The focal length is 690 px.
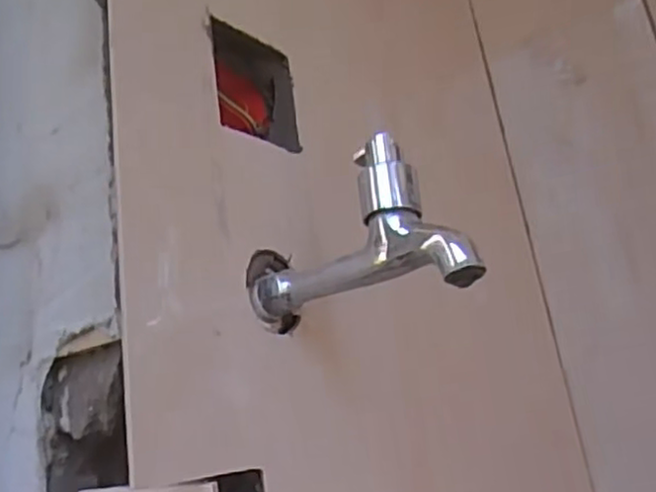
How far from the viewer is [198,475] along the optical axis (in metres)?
0.30

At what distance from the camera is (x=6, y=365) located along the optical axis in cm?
37.5

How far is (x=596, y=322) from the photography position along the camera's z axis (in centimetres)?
66.5

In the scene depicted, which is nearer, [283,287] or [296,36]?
[283,287]

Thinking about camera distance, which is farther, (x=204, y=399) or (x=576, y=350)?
(x=576, y=350)

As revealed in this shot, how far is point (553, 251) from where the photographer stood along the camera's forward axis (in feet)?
2.28

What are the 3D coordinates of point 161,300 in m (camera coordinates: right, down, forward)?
(-0.076, 0.025, 0.312)

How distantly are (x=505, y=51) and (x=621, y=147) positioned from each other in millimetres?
168

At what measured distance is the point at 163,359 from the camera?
0.30m

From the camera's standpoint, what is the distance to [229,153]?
1.232ft

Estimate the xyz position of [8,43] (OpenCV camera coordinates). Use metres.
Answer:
(-0.209, -0.132, 0.433)

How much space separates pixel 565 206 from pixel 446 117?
0.17 m

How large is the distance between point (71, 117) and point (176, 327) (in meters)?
0.14

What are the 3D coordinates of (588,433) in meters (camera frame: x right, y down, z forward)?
(0.235, 0.169, 0.661)

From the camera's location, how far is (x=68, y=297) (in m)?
0.35

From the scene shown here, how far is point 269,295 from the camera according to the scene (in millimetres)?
363

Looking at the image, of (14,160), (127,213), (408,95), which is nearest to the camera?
(127,213)

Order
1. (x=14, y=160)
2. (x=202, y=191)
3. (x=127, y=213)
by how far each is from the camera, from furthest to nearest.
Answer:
(x=14, y=160), (x=202, y=191), (x=127, y=213)

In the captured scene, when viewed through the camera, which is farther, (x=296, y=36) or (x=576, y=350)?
(x=296, y=36)

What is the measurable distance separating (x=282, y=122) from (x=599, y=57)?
0.38m

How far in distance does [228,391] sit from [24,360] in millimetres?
121

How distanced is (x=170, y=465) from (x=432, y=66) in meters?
0.62

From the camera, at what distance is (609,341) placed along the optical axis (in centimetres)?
65.6
